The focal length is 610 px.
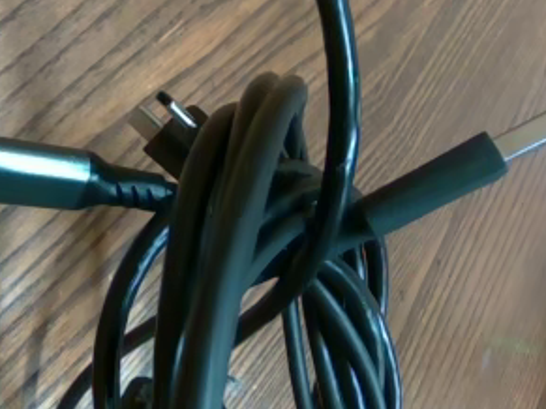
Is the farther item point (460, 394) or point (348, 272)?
point (460, 394)

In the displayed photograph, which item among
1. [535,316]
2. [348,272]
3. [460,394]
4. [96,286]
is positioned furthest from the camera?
[535,316]

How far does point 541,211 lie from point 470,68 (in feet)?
0.431

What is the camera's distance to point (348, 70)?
0.100 m

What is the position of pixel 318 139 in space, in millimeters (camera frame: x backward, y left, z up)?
(-236, -16, 25)

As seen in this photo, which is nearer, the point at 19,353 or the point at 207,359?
the point at 207,359

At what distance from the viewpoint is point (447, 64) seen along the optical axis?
311 millimetres

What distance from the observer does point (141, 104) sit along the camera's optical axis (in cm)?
17.3

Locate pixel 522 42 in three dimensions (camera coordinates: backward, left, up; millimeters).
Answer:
(-377, -143, 95)

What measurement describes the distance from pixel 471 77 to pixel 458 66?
15 mm

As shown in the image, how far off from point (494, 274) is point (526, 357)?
0.078 m

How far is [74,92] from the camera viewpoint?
156mm

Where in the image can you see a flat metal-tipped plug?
(520, 141)

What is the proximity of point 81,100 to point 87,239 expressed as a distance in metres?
0.038

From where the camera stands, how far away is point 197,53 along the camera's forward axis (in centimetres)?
18.8

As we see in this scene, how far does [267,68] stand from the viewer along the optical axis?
0.212 m

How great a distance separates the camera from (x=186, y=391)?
0.067 metres

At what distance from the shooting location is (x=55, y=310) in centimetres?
15.5
